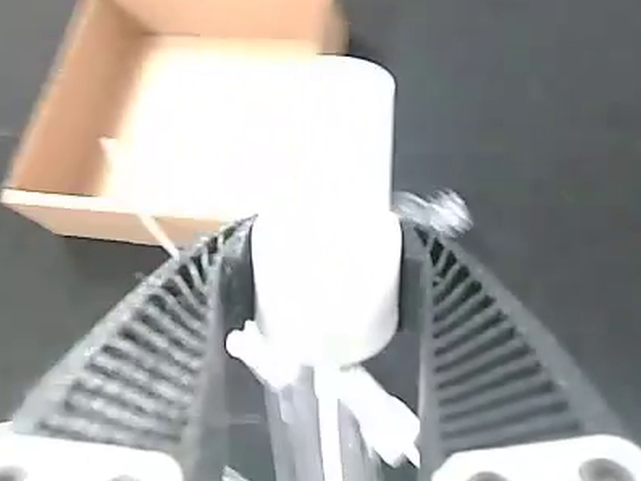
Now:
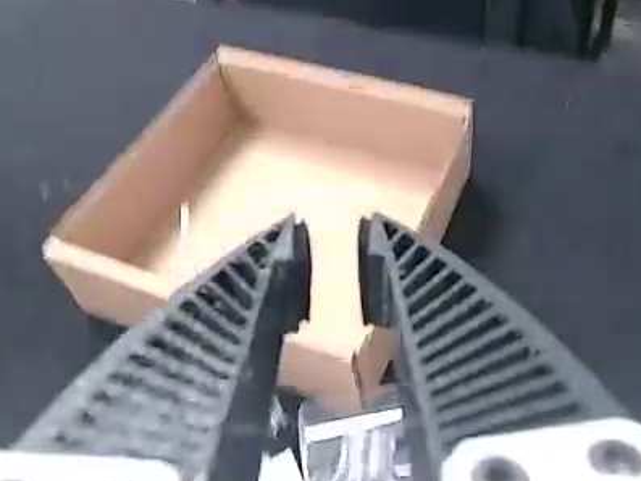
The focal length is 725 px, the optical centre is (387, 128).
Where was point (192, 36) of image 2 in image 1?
out of view
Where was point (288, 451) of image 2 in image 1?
hidden
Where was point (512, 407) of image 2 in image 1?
on the gripper
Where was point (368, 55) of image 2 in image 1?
out of view
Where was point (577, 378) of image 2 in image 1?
on the gripper
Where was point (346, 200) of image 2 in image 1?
[247, 84]
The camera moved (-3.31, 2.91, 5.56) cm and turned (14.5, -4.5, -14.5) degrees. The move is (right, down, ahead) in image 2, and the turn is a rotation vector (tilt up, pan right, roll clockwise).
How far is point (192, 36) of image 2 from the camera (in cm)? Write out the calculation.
In image 1: out of view, so can't triangulate
Depth by eye ≈ 49.5 cm
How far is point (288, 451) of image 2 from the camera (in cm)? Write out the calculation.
In image 1: hidden, so can't triangulate
Depth by eye ≈ 27.8 cm
